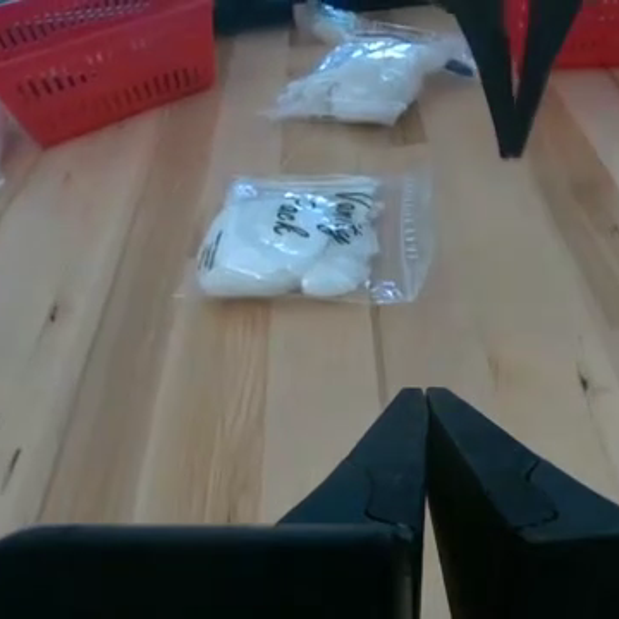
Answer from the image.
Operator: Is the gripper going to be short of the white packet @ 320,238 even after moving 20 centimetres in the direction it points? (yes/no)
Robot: No
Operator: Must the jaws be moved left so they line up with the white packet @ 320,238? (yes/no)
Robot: Yes
